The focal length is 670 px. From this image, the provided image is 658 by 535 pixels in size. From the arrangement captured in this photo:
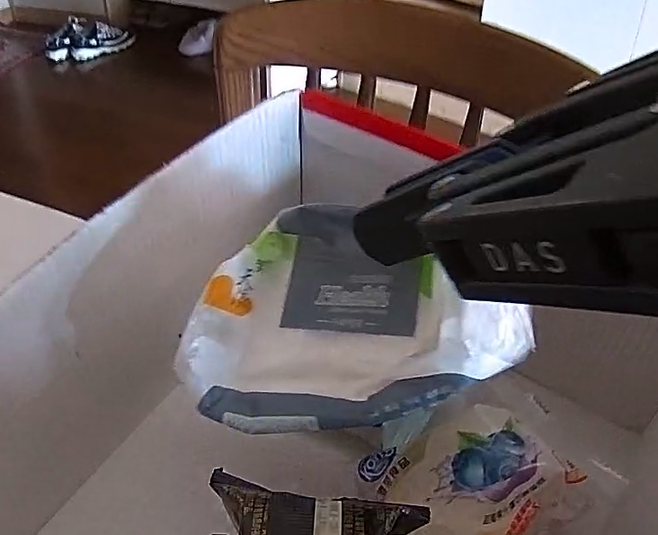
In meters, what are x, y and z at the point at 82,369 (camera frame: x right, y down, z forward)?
(-0.092, 0.036, 0.238)

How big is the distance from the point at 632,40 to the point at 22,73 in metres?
1.993

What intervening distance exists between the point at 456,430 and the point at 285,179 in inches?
5.65

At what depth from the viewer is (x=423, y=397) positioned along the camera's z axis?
0.590 ft

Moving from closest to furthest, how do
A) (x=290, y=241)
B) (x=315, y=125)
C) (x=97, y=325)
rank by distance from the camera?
(x=290, y=241), (x=97, y=325), (x=315, y=125)

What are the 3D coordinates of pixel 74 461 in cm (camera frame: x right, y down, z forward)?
(-10.4, 7.6, 25.0)

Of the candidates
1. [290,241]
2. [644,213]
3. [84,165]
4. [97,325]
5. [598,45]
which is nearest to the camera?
[644,213]

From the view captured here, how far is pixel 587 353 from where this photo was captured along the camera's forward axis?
0.912 ft

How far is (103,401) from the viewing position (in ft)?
0.837

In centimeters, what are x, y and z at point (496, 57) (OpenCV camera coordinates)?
(14.5, -18.8, 55.8)

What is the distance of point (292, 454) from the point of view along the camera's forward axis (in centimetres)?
27.6

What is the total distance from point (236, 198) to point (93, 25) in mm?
2319

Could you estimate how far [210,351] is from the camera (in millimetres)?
193

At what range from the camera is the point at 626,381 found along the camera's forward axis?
27.4 centimetres

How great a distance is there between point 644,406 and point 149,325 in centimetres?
21.8

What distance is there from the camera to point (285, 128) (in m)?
0.296

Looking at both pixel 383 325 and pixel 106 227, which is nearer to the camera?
pixel 383 325

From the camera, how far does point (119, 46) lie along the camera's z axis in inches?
89.83

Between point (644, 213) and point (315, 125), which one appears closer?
point (644, 213)

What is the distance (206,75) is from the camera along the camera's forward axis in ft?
7.032

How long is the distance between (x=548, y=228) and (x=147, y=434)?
228mm

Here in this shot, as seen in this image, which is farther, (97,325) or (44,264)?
(97,325)

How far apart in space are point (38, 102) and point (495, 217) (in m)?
2.257
